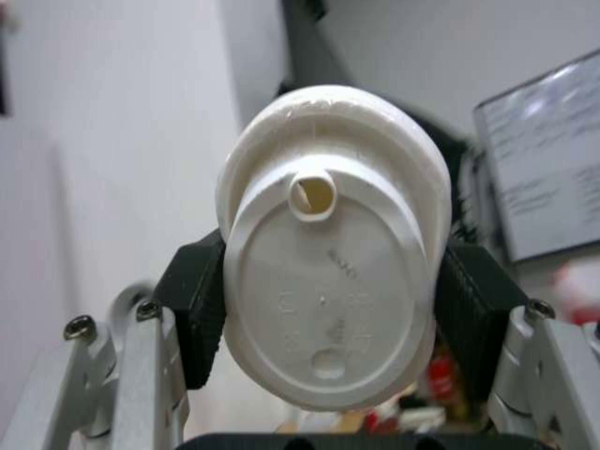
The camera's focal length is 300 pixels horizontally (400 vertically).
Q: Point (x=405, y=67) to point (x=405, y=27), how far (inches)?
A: 9.3 in
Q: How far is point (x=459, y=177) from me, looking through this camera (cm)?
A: 121.5 cm
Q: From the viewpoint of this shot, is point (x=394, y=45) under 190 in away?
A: yes
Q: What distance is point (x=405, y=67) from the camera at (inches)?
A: 94.9 in
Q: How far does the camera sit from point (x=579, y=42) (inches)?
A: 75.7 in
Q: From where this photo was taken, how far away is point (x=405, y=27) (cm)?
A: 239.7 cm
